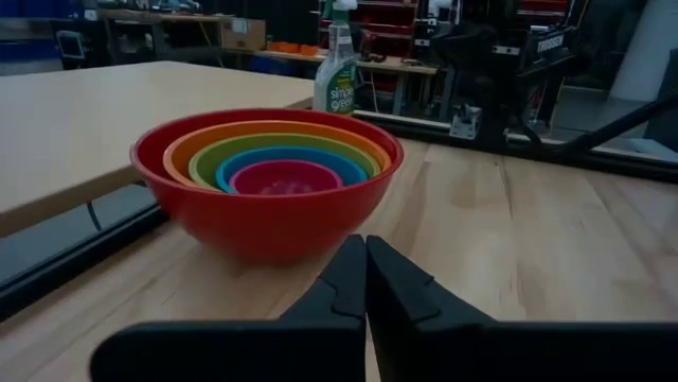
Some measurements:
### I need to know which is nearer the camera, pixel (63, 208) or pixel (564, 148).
pixel (63, 208)

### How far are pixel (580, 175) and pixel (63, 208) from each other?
roughly 82.8 centimetres

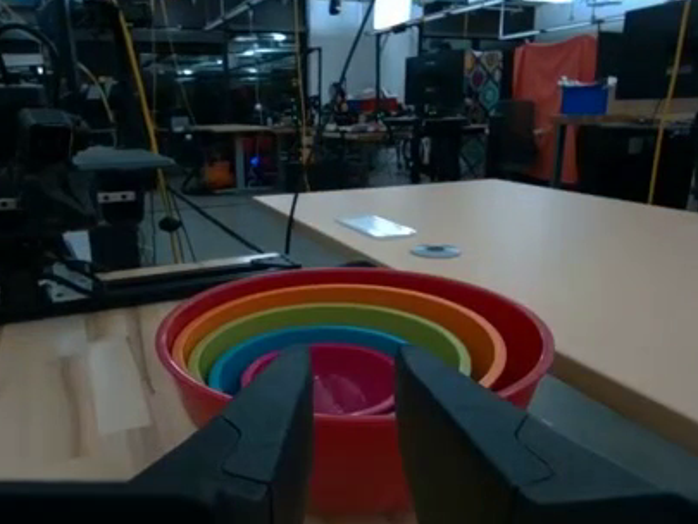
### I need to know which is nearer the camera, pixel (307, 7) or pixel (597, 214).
pixel (597, 214)

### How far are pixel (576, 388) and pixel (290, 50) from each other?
roughly 626.3 centimetres

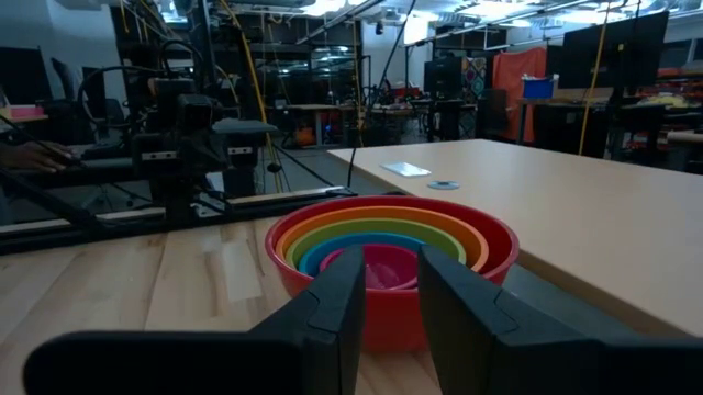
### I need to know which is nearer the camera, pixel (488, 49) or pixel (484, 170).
pixel (484, 170)

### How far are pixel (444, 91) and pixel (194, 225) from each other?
roughly 414.5 centimetres

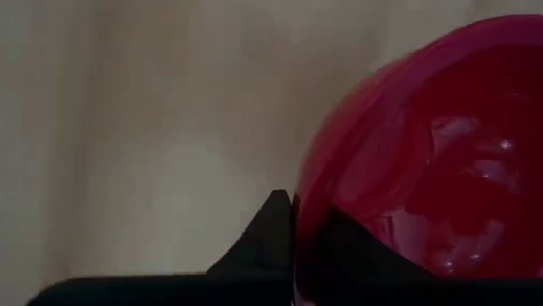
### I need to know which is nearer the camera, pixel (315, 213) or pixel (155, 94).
pixel (315, 213)

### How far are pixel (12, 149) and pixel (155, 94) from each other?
roughly 6.5 centimetres

